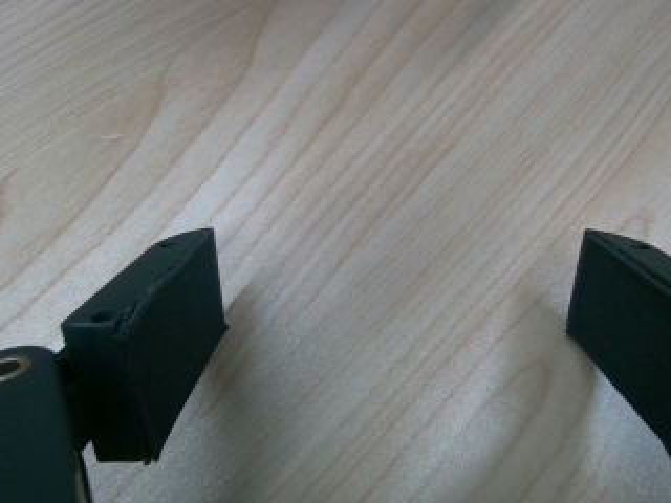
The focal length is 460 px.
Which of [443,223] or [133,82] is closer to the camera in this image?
[443,223]

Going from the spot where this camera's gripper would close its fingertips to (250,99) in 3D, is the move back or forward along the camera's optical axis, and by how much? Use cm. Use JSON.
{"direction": "forward", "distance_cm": 2.2}

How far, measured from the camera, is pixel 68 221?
119 mm

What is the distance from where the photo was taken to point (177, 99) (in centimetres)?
13.5

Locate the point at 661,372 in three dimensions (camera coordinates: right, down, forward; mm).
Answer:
(50, 19, 67)

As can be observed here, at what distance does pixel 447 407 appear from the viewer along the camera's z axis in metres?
0.095

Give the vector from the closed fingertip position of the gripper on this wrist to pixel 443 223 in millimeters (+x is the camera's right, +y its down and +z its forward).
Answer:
(11, -14, 3)

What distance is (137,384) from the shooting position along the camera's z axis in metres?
0.065

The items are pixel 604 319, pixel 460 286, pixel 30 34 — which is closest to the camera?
pixel 604 319

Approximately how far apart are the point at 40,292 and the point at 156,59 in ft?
0.254

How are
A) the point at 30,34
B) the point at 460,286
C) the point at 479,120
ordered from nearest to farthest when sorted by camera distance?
the point at 460,286
the point at 479,120
the point at 30,34

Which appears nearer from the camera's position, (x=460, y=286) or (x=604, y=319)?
(x=604, y=319)

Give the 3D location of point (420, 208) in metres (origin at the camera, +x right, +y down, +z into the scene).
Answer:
(0.022, -0.011, 0.116)

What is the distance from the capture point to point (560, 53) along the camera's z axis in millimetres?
139

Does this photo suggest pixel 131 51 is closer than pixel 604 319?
No

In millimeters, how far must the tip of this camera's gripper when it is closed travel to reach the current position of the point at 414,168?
31

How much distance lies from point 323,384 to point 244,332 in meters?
0.022

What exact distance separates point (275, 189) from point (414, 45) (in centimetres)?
6.7

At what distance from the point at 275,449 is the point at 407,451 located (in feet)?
0.089

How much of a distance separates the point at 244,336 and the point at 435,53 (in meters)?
0.103

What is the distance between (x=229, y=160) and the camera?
12.5cm

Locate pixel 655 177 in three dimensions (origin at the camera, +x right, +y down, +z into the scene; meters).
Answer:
(0.087, -0.020, 0.118)

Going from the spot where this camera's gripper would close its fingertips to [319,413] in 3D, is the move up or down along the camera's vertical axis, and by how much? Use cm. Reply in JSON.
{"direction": "down", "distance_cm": 2.8}

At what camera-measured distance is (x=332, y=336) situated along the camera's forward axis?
0.338ft

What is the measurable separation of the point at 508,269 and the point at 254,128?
78 millimetres

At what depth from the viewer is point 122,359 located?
0.062 meters

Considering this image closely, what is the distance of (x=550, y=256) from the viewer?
0.109 m
